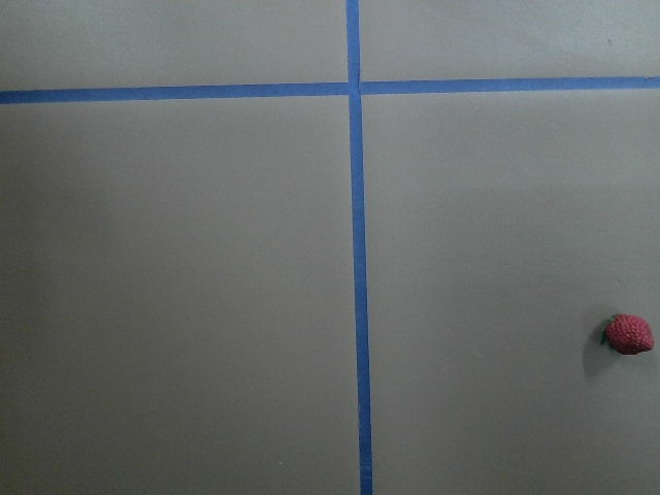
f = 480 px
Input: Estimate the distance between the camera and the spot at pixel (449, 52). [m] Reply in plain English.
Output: In camera coordinates, the spot at pixel (449, 52) has a depth of 0.374m.
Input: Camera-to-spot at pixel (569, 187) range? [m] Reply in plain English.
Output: The range from the camera to the spot at pixel (569, 187) is 0.377m.
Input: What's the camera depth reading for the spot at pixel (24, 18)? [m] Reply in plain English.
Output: By my estimate, the spot at pixel (24, 18) is 0.368m from the camera.
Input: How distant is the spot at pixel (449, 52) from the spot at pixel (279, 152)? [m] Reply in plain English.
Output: The straight-line distance between the spot at pixel (279, 152) and the spot at pixel (449, 52) is 0.153m.
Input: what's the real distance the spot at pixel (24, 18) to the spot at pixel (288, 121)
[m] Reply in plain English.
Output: The Euclidean distance from the spot at pixel (24, 18) to the spot at pixel (288, 121) measures 0.219m.
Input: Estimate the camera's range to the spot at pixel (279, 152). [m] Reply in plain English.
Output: The spot at pixel (279, 152) sits 0.373m from the camera.
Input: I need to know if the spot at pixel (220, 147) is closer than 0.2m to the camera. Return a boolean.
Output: false
